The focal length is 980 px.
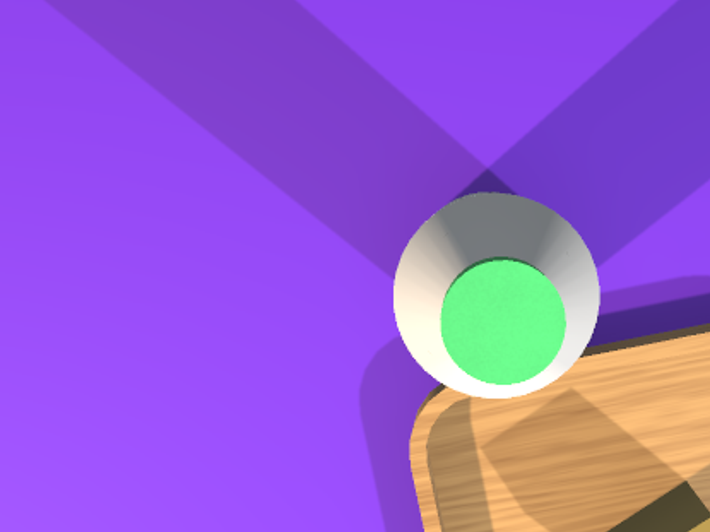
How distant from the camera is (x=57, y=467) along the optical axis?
441 millimetres

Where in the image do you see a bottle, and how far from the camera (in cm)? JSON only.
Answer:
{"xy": [497, 295], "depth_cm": 23.0}

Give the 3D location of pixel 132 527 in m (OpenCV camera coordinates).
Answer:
(-0.097, 0.115, 0.439)

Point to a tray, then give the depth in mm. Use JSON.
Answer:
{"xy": [616, 457], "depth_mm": 409}

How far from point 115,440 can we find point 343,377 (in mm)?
104

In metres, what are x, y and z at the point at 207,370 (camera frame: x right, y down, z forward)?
(-0.063, 0.045, 0.430)

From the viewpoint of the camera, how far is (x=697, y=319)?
1.324ft

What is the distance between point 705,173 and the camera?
39.8 cm

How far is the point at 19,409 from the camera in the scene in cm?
44.1

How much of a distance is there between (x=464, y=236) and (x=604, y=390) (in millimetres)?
173

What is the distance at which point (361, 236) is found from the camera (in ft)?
1.369

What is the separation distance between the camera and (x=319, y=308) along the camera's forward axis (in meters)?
0.422

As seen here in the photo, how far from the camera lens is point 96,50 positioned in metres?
0.424

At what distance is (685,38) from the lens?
395 mm
